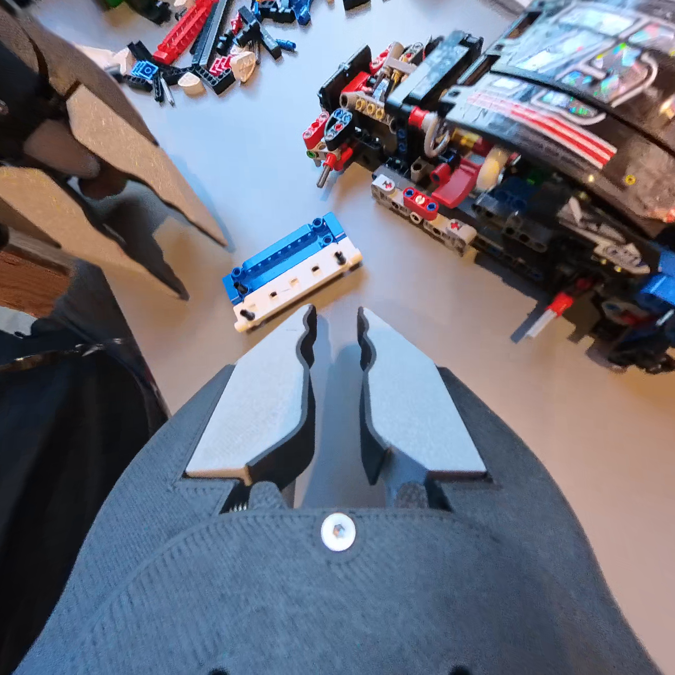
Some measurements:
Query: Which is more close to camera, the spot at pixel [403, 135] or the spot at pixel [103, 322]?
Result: The spot at pixel [403, 135]
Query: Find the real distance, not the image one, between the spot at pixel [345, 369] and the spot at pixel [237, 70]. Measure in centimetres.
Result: Around 28.0 centimeters
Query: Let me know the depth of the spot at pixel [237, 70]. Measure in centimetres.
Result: Around 24.8 centimeters
